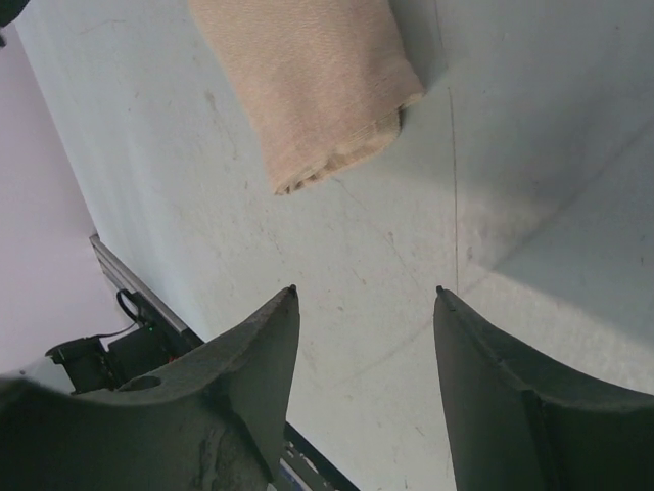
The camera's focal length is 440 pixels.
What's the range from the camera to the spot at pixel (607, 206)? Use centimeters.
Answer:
Looks like 11.0 centimeters.
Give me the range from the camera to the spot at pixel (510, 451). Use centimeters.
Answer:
Estimated at 6.5 centimeters.
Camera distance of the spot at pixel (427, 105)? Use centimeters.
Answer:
14.4 centimeters from the camera.
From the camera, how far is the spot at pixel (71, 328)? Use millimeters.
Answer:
Close to 845 millimeters.
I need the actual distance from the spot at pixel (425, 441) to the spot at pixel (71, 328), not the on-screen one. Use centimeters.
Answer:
My estimate is 80.6 centimeters.
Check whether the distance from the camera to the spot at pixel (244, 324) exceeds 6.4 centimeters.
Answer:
Yes.
